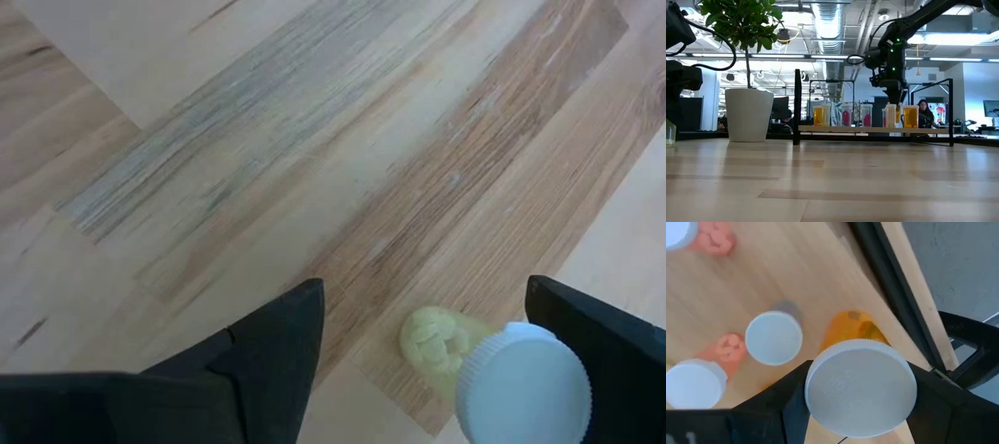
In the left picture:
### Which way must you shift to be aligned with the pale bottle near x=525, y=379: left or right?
Right.

